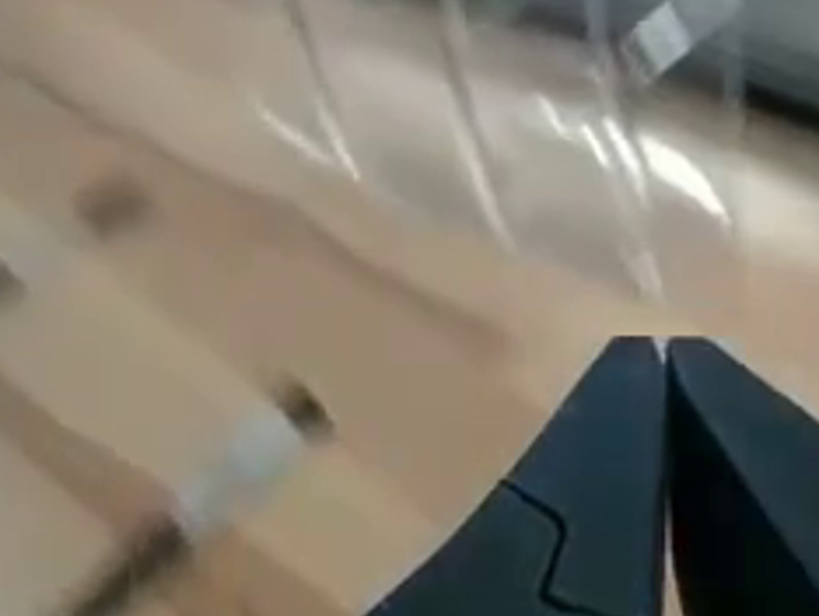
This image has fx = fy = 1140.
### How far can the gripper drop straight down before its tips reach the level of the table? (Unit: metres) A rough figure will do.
The drop is 0.16 m.

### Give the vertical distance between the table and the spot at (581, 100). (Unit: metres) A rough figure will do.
Its height is 0.00 m.

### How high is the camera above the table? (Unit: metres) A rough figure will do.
The camera is at 0.24 m.

